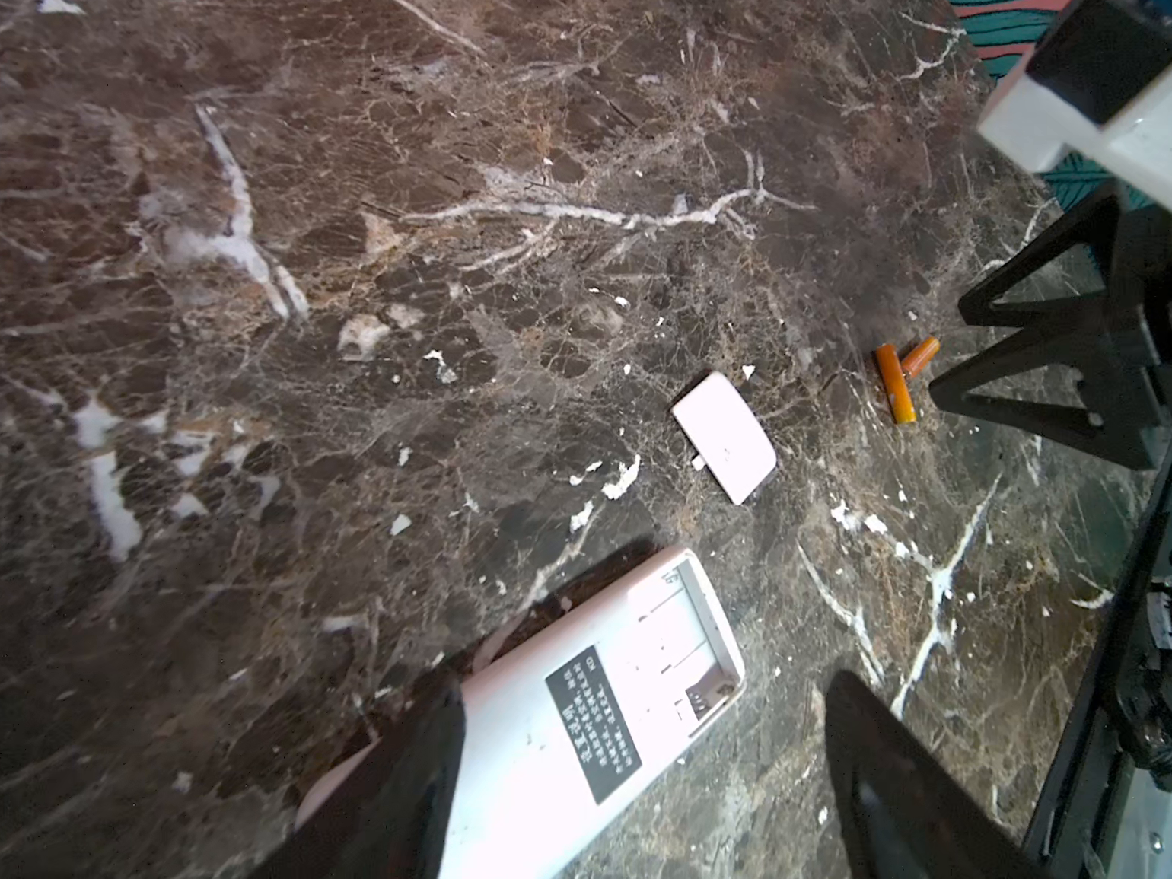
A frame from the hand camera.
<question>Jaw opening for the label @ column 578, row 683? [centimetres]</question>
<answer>approximately 1.7 cm</answer>
